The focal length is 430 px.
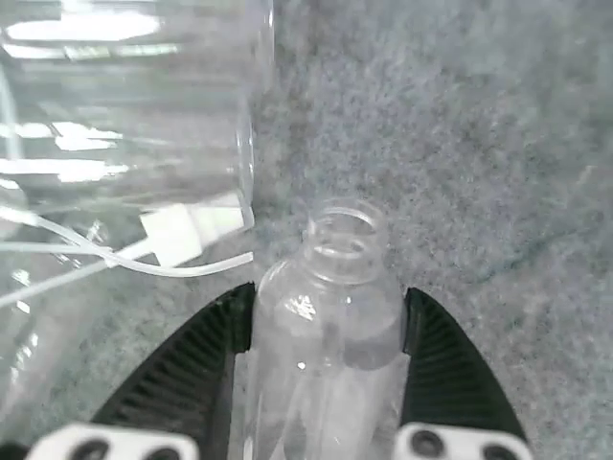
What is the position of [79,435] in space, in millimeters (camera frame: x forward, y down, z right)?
(71, 34, -37)

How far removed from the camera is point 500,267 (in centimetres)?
19.8

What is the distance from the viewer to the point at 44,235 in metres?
0.20

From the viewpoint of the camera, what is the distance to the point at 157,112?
0.578ft

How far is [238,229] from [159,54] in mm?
75

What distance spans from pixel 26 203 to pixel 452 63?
18.8cm

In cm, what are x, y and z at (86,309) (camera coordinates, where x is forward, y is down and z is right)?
(20.9, 3.9, -10.4)

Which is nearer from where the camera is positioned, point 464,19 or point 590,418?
point 464,19

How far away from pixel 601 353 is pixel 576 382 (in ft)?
0.06

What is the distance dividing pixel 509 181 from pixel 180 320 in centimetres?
16.3

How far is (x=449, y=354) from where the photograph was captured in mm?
105

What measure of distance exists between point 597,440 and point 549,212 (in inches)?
5.40

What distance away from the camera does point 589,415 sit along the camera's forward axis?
225 millimetres

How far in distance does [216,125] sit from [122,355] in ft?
0.41

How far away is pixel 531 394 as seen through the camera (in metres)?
0.22

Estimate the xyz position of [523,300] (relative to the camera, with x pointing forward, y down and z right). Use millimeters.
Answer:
(203, 33, 103)

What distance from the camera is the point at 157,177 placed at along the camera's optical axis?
185 mm

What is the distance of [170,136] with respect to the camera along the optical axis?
0.18 metres

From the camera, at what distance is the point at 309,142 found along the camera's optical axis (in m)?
0.18
